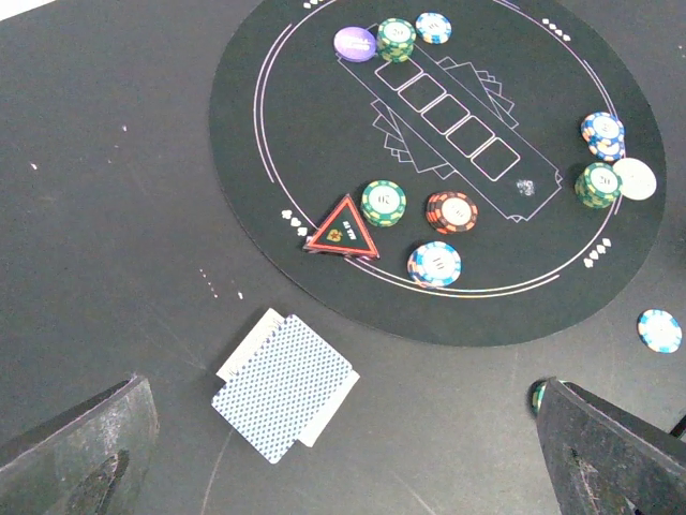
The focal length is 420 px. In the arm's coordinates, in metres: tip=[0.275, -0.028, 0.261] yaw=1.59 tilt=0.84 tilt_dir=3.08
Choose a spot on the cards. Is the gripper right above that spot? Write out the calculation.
Cards: at (284, 384)
Going straight down, the gripper lands at: (319, 423)
Error right in the image ≈ -0.027 m
Error up in the image ≈ 0.026 m
Image right, in the arm's axes = (cos(yaw), sin(yaw)) = (cos(1.59), sin(1.59)) = (-0.019, 1.000)
Image up, in the arm's axes = (-sin(yaw), cos(yaw)) = (-1.000, -0.019)
Move = error right × image right + error up × image up = -0.027 × (-0.019, 1.000) + 0.026 × (-1.000, -0.019) = (-0.025, -0.027) m
Target = tip + move = (0.275, -0.028) + (-0.025, -0.027) = (0.250, -0.055) m
Distance to move = √((-0.025)² + (-0.027)²) = 0.037 m
Lined up (within 0.02 m)? 0.037 ≥ 0.02, so no
